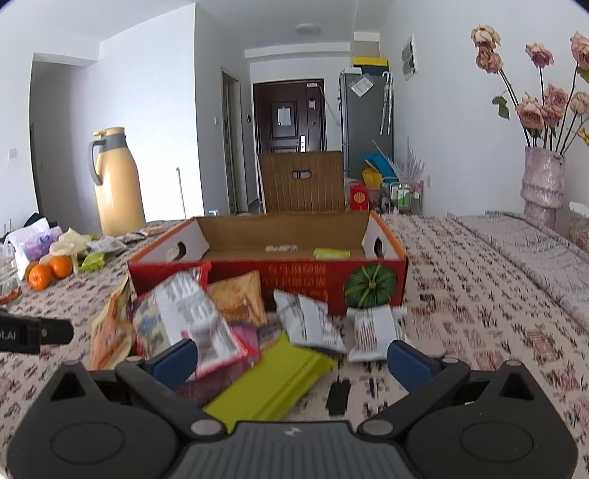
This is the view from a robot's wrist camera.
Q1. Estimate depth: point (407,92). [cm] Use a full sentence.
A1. In this image, the depth of point (407,92) is roughly 220 centimeters.

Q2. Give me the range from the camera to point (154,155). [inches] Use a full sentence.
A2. The camera is separated from point (154,155) by 109 inches.

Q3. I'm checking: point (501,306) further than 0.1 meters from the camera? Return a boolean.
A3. True

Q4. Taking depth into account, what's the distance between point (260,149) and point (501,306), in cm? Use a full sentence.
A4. The real-world distance between point (260,149) and point (501,306) is approximately 486 centimeters.

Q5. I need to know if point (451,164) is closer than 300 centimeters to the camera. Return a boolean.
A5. True

